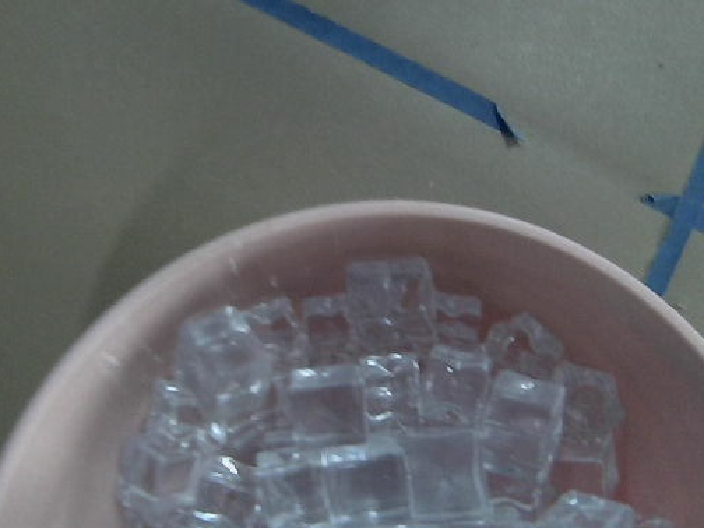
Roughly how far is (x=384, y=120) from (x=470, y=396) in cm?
12.2

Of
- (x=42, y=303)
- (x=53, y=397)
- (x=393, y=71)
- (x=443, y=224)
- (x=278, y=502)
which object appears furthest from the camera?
(x=393, y=71)

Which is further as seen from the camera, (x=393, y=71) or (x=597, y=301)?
(x=393, y=71)

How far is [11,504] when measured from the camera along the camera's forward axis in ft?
0.473

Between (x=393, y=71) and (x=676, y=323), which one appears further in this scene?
(x=393, y=71)

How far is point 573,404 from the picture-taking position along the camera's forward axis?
0.198 m

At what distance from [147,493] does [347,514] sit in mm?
61

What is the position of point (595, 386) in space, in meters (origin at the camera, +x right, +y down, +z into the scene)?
(0.073, 0.036, 0.196)

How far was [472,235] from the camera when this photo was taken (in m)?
0.167

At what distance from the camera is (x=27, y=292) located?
0.246 metres

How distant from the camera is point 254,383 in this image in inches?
7.57

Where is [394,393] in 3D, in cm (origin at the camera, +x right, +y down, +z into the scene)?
(1.3, 3.8, 19.3)

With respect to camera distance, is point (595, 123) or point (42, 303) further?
point (595, 123)

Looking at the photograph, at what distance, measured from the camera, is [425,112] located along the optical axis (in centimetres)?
26.6

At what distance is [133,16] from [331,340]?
0.160 m

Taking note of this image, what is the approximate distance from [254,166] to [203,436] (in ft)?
0.366

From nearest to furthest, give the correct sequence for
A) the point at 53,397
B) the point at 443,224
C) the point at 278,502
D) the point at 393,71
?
the point at 53,397 < the point at 443,224 < the point at 278,502 < the point at 393,71

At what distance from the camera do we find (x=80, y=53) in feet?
0.838

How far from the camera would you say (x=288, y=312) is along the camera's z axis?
20.1cm

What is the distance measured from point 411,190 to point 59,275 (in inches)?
5.61

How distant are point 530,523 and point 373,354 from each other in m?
0.066

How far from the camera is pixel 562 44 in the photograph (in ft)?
0.897

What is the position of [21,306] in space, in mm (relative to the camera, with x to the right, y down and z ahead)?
(-127, 16, 245)
